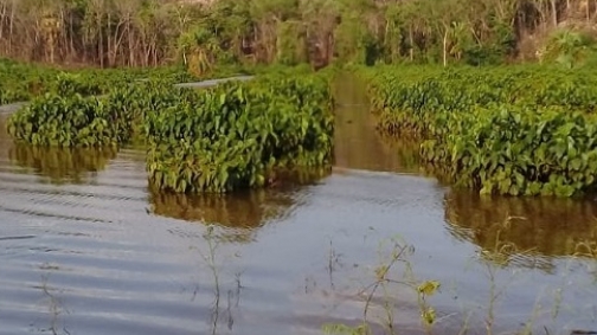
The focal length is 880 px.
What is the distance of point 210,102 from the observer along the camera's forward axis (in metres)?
14.4

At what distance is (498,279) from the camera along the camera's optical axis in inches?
330

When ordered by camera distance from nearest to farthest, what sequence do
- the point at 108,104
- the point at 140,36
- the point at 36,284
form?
1. the point at 36,284
2. the point at 108,104
3. the point at 140,36

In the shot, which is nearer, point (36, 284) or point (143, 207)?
point (36, 284)

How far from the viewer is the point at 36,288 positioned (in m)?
7.93

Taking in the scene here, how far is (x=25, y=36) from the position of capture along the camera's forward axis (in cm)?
7145

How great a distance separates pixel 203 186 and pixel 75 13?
65.8 metres

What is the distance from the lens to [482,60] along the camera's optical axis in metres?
69.8

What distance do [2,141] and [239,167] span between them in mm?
9749

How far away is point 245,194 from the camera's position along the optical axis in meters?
12.8

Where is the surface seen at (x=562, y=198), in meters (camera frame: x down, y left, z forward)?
(0.43, -3.67, 12.28)

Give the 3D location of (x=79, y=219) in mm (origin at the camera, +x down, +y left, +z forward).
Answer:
(653, 2745, 11127)

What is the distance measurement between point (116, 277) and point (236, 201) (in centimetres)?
404

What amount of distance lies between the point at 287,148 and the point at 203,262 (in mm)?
6847

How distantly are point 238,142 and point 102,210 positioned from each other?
2.62 meters

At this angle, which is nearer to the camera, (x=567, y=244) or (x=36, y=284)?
(x=36, y=284)

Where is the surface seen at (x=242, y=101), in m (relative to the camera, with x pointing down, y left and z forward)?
(-1.13, 0.95, 14.94)

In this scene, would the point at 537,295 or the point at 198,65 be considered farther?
the point at 198,65

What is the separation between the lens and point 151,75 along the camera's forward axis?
52.9 metres

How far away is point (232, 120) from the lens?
14.2 meters

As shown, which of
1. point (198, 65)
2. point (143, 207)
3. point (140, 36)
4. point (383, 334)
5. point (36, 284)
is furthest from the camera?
point (140, 36)

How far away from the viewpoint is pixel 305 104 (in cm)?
2177

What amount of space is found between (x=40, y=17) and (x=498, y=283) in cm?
6758
